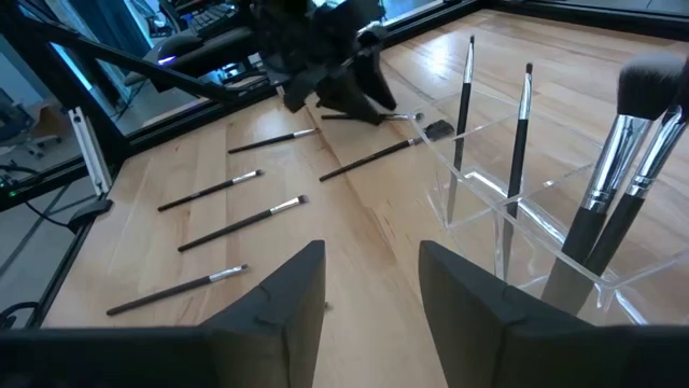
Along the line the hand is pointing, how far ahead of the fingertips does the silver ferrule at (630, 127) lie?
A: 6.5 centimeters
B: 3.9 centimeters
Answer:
A
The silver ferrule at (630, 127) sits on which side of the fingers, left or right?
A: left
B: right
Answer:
B
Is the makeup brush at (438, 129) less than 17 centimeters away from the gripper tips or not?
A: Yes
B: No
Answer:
B
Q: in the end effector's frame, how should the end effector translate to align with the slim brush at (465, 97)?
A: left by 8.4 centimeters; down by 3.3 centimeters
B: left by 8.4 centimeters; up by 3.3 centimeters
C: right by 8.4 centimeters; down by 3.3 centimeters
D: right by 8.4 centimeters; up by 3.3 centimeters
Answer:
D
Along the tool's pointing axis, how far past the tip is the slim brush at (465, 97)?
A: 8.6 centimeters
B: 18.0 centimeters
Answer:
B
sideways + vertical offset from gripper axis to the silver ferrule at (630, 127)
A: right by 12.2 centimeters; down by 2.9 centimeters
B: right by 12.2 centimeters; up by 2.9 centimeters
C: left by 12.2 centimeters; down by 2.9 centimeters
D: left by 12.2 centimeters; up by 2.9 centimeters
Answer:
B
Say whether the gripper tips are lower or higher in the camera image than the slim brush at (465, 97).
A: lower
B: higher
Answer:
A
